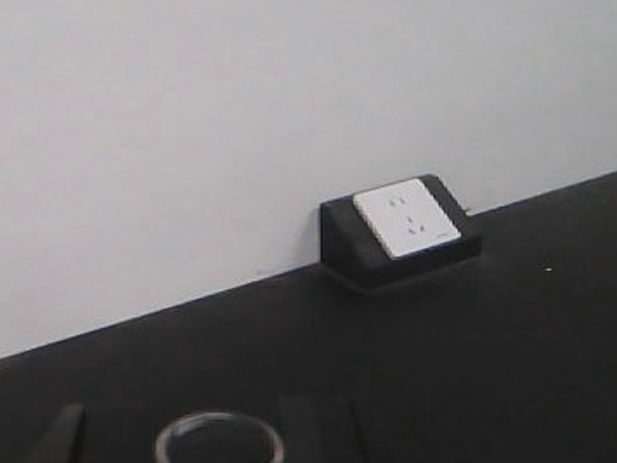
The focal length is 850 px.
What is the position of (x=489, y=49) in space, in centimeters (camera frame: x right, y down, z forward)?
(19.3, -19.6, 95.9)

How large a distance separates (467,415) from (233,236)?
0.304 meters

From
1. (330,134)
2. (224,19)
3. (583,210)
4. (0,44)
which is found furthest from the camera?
(583,210)

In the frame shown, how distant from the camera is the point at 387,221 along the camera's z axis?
0.891 meters

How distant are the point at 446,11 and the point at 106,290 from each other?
0.449 metres

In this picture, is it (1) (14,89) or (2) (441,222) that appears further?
(2) (441,222)

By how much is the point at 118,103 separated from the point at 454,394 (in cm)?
37.6

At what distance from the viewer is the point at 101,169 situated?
75.7 centimetres

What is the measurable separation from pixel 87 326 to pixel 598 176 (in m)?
0.676

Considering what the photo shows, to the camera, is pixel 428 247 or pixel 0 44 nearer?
pixel 0 44

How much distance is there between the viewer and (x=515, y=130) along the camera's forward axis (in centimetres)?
102.1

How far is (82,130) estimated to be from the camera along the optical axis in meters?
0.736

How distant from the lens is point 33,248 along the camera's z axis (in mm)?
746

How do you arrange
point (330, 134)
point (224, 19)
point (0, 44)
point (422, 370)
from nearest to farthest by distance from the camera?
point (0, 44)
point (422, 370)
point (224, 19)
point (330, 134)

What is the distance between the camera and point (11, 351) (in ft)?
2.511

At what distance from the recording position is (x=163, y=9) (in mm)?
743

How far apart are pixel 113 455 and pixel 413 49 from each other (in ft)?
2.735

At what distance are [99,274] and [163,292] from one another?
2.88 inches

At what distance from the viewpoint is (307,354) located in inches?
29.76

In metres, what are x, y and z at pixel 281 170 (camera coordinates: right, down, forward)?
(-0.027, -0.061, 0.865)

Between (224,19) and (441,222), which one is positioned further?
(441,222)

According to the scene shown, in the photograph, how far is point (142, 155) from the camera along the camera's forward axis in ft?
2.542

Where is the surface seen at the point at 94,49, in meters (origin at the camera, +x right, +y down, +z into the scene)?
(-0.182, -0.156, 0.719)
